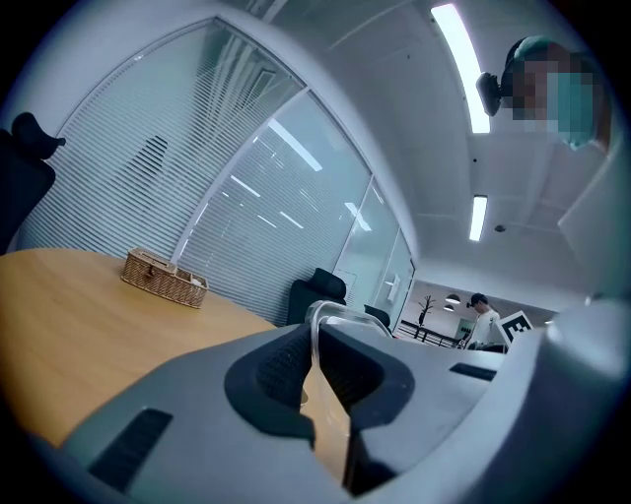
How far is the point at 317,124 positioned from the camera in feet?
3.297

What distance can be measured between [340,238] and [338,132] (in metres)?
1.017

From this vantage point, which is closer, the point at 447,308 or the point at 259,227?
the point at 259,227

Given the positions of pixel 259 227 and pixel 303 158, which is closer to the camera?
pixel 259 227

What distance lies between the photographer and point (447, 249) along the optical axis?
10.964 ft

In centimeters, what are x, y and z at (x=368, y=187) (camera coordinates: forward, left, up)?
(154.3, -59.5, 72.5)

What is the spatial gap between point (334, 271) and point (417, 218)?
289.2 centimetres

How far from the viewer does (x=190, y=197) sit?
1.978ft

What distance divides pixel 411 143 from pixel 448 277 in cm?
340.7

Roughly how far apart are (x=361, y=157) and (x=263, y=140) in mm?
1085

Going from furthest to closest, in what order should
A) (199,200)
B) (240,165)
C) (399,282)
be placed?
(399,282)
(240,165)
(199,200)

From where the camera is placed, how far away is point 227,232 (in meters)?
0.761

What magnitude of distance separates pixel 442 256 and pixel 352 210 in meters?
3.746

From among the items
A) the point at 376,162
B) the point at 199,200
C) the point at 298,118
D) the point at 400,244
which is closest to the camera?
the point at 199,200

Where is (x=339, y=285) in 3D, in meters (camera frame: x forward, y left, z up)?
(1.219, -0.205, -0.286)

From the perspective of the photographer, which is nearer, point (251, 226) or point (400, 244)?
point (251, 226)

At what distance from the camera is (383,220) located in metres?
1.898

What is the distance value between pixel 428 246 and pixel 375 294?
2966 millimetres

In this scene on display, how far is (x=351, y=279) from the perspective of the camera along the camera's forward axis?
1595mm

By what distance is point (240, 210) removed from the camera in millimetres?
785

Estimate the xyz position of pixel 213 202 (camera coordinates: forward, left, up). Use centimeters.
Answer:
(68.4, 54.2, 26.6)

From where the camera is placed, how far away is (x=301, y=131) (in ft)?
3.034

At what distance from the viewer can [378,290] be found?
215.8 centimetres
